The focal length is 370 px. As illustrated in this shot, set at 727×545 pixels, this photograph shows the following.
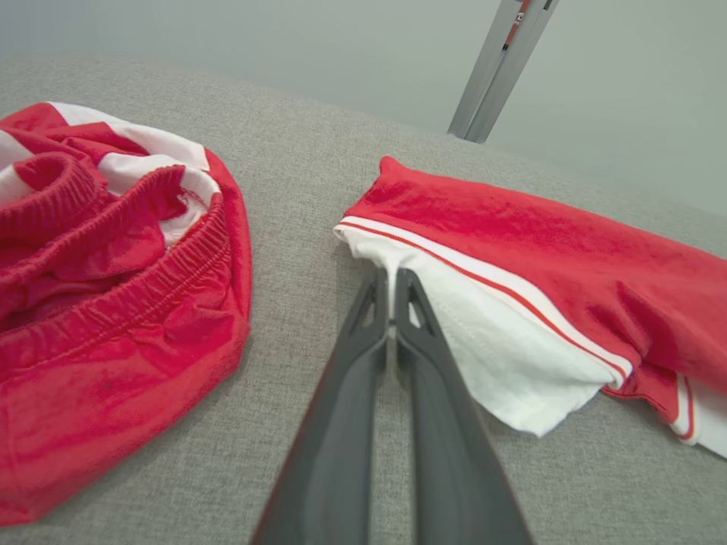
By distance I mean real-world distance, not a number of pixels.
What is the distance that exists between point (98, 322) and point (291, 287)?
0.08 m

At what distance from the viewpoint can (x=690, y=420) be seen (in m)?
0.18

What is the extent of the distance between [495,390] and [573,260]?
0.11 metres

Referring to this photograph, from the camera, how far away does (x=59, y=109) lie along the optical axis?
0.20 meters

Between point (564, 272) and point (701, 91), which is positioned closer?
point (564, 272)

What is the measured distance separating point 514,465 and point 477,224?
0.414ft

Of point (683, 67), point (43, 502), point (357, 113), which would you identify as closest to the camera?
point (43, 502)

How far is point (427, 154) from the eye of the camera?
32.3cm

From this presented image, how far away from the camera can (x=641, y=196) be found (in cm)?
39.5

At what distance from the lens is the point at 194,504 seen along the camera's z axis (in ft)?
0.43

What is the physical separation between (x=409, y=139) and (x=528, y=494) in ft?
0.95

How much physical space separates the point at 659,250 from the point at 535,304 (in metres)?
0.12

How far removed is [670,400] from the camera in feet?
0.60

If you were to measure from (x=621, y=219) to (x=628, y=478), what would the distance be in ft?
0.81

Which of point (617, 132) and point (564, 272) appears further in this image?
point (617, 132)

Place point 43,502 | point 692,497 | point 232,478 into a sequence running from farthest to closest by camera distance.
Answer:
point 692,497 > point 232,478 > point 43,502

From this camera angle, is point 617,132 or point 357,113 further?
point 617,132

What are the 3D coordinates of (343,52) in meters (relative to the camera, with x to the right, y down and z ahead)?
(-0.032, -0.355, 0.583)

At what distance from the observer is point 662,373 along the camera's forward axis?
19.0cm

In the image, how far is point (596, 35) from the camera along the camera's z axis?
1.771 ft

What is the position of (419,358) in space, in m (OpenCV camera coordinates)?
(0.012, 0.018, 0.076)

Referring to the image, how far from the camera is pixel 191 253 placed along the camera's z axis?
160mm

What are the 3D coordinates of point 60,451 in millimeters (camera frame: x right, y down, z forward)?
(-94, 55, 114)
